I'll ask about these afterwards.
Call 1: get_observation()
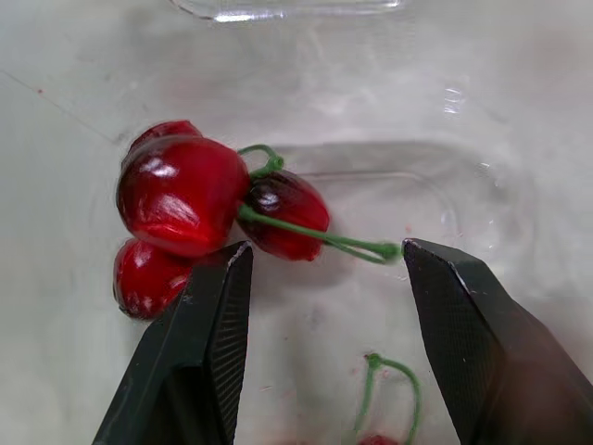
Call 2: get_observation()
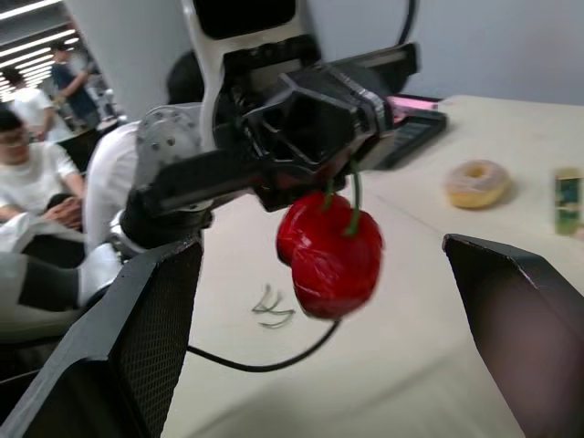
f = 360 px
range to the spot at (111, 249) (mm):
291
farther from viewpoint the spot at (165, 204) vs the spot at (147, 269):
spot at (165, 204)
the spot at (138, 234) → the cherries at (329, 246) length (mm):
231
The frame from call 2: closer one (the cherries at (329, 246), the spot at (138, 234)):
cherries at (329, 246)
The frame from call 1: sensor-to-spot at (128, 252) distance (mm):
109
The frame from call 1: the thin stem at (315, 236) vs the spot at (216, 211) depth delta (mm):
25
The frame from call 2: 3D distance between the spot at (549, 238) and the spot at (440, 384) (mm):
215
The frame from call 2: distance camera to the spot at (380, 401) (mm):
297
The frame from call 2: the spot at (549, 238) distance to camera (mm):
384
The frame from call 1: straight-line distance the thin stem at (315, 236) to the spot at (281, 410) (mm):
60
